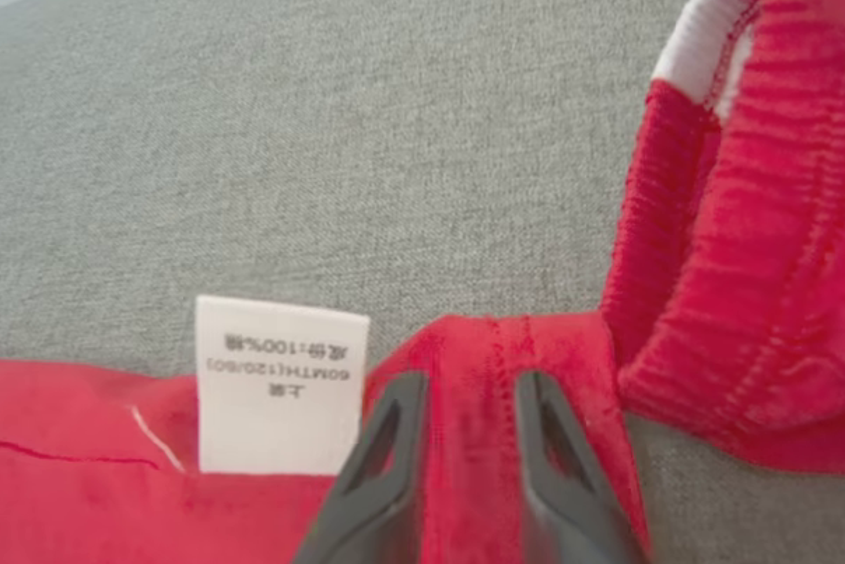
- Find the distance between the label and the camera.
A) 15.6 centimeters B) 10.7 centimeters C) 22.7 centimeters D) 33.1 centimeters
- B
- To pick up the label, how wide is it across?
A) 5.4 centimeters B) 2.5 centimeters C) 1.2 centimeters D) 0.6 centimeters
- B
